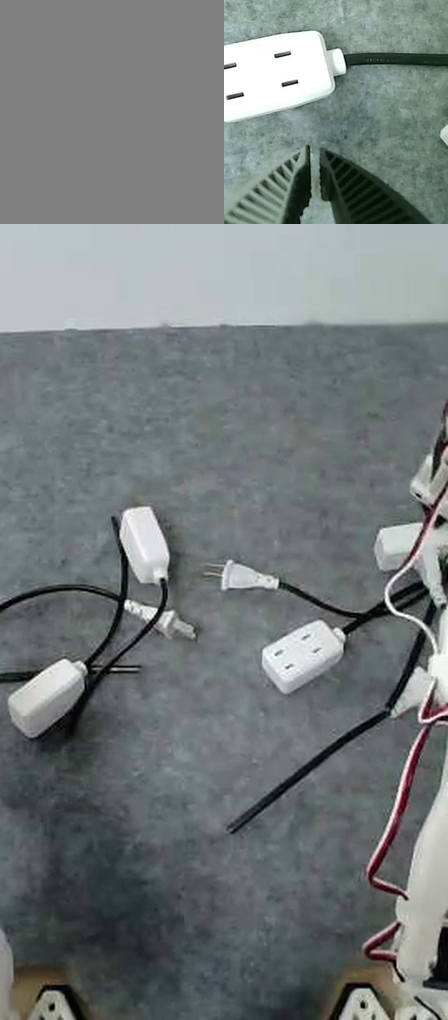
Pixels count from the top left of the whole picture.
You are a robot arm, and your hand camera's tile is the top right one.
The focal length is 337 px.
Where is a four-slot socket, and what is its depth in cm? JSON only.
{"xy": [269, 75], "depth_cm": 13.5}
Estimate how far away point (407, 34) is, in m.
0.15
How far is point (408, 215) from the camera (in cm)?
9.0
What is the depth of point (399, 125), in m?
0.15
